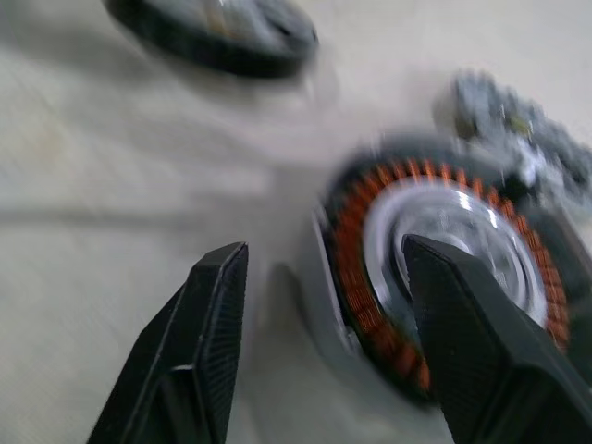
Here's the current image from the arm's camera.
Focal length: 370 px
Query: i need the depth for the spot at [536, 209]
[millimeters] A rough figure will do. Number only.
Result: 140
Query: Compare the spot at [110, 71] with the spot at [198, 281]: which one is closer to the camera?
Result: spot at [198, 281]
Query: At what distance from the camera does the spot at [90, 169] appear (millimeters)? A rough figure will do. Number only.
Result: 129
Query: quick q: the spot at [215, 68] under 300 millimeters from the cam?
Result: Yes.
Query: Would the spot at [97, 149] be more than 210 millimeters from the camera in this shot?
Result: No.
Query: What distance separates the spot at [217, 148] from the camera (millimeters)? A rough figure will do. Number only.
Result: 145
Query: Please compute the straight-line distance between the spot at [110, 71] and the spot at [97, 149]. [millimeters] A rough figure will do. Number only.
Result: 42
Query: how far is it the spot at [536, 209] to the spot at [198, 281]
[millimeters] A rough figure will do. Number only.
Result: 133
